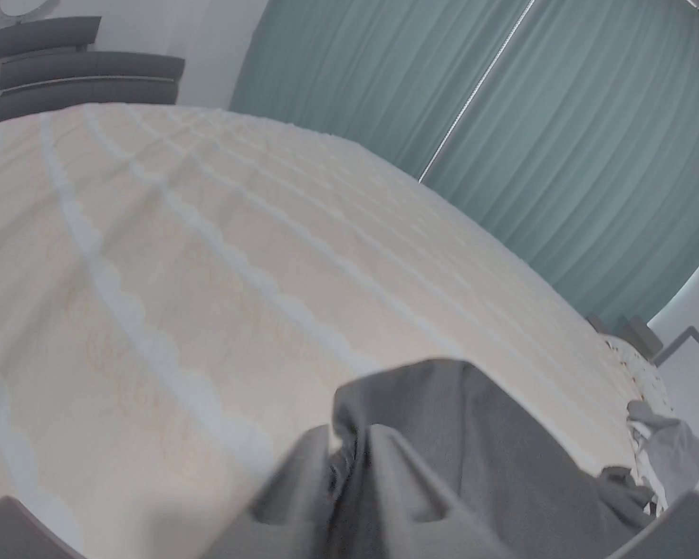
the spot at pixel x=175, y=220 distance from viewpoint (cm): 15.5
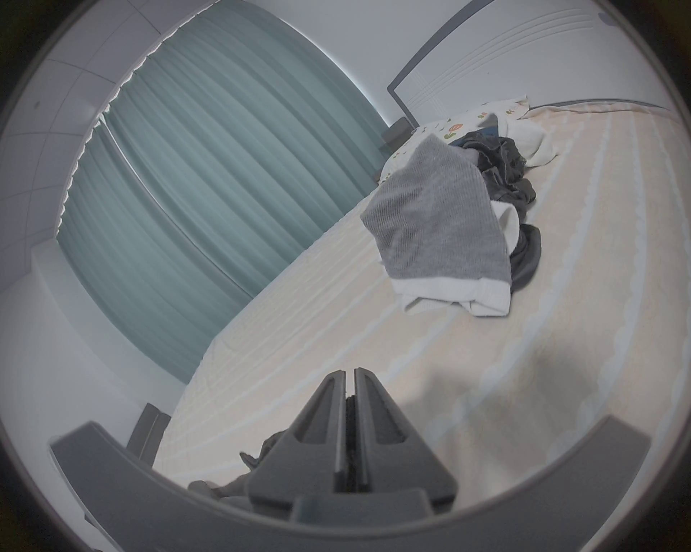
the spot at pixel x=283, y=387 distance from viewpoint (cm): 27.2
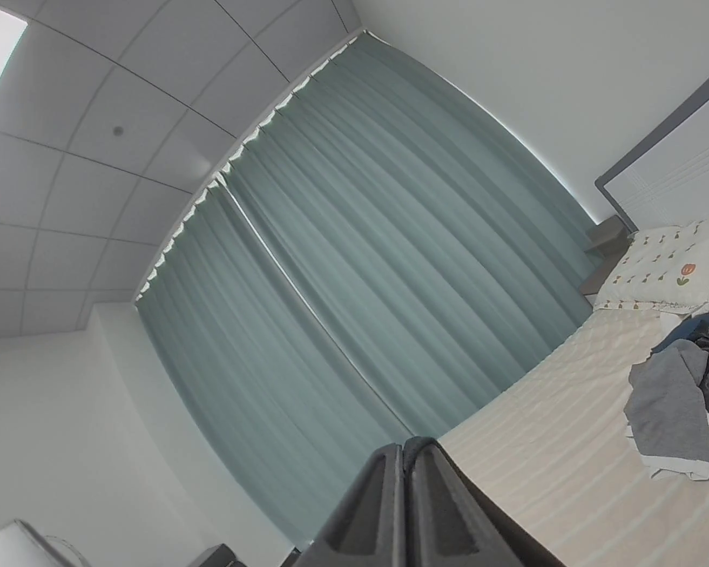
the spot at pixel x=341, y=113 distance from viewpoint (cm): 187.8
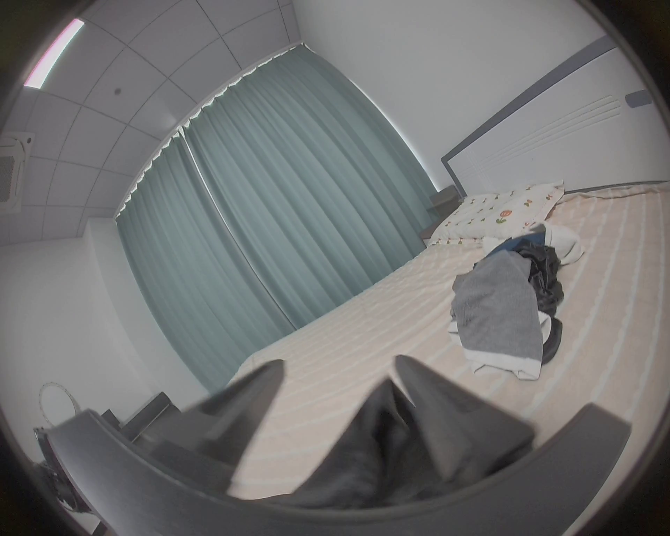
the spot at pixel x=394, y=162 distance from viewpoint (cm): 136.3
